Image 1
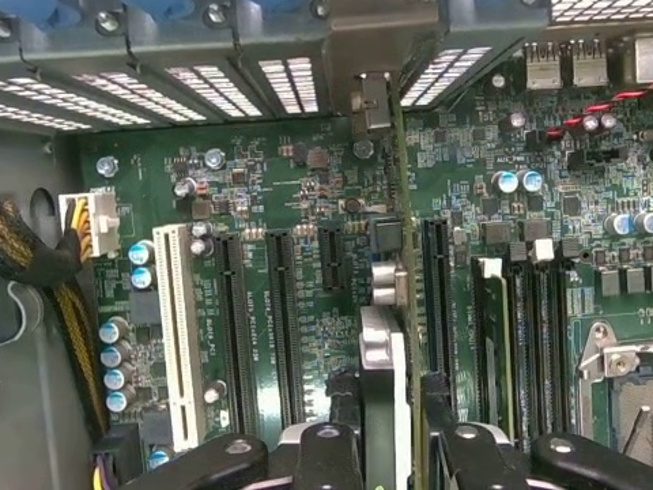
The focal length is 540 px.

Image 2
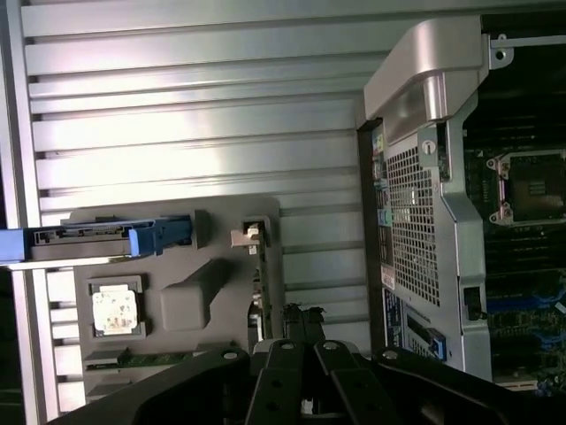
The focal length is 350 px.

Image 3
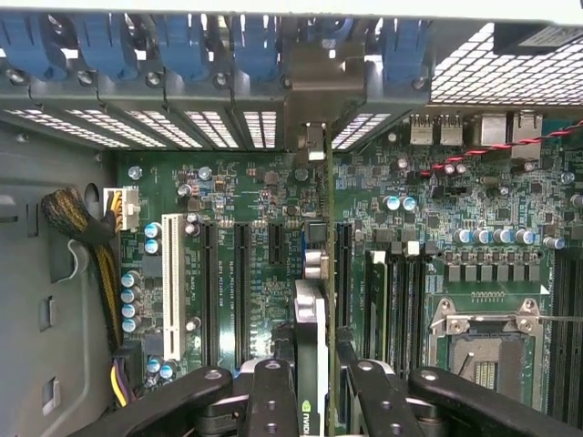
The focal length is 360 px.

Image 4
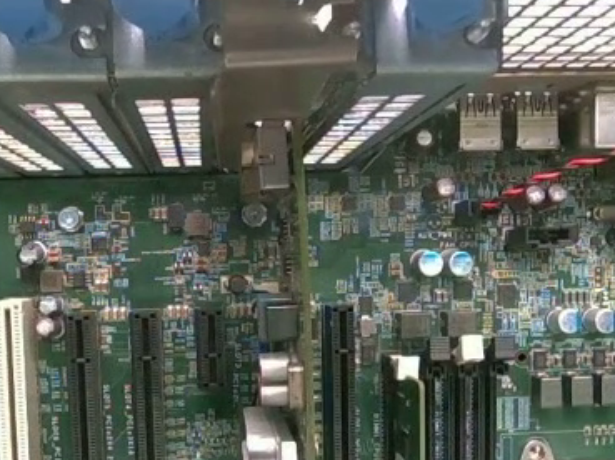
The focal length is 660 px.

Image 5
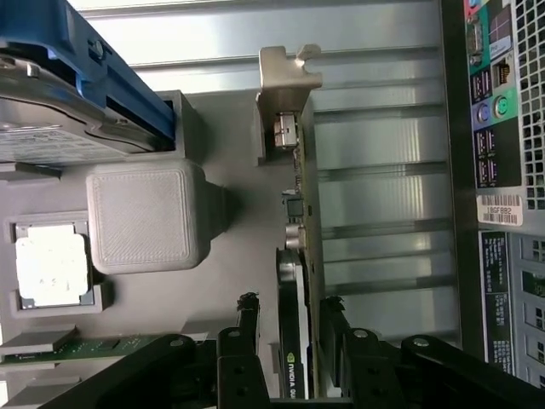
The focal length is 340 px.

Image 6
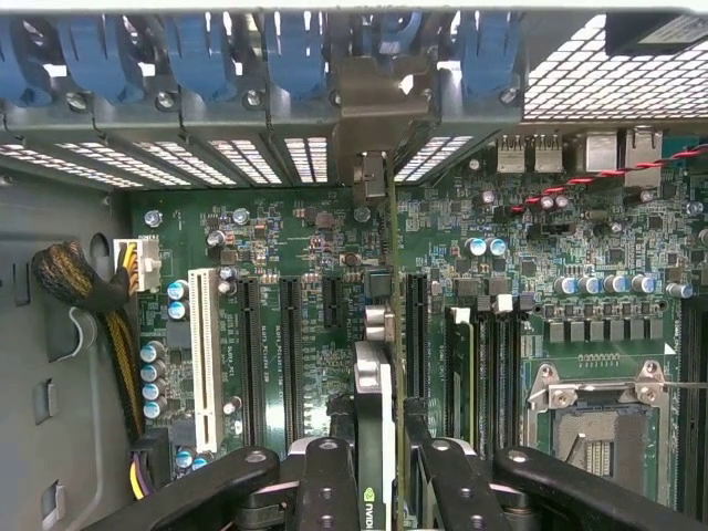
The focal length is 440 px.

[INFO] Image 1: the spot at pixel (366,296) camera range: 21.5 centimeters
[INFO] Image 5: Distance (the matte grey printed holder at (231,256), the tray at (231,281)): 1.7 centimeters
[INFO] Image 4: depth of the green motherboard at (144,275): 20.6 centimeters
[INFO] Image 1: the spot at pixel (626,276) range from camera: 21.0 centimeters
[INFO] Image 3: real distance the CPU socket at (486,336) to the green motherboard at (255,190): 17.3 centimeters
